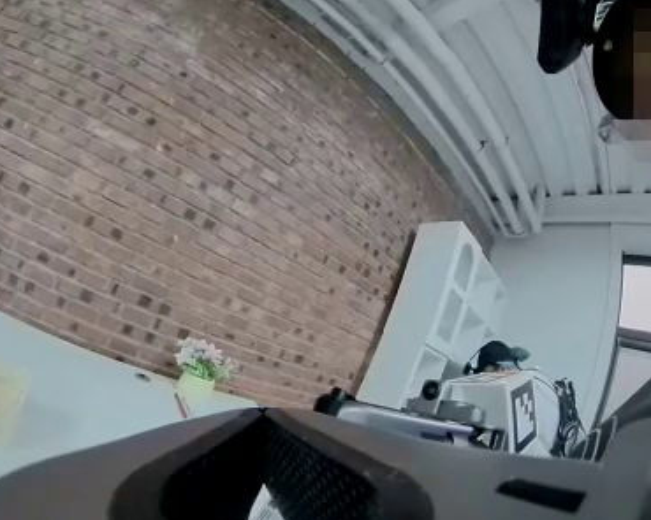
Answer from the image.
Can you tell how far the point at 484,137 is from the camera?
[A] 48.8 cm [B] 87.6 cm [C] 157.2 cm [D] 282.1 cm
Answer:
C
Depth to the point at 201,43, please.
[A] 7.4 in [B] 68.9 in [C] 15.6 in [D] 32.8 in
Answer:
D
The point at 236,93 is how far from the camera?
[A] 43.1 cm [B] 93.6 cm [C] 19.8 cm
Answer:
B
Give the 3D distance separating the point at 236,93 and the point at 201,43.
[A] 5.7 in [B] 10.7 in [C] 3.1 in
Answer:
B
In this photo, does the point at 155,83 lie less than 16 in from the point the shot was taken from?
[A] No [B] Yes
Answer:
A
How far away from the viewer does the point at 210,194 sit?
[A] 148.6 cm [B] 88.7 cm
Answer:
B
